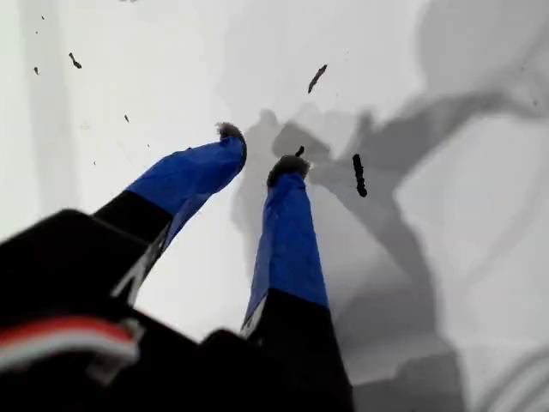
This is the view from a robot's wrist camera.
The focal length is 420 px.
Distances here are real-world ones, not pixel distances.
**Question:** Let me check the distance from the spot at <424, 220> to the spot at <181, 244>.
**Answer:** 12.3 cm

**Question:** Quick one: depth of the spot at <127, 104>?
**Answer:** 21.4 cm

**Question:** What's the depth of the spot at <336, 35> in this frame?
**Answer:** 15.9 cm

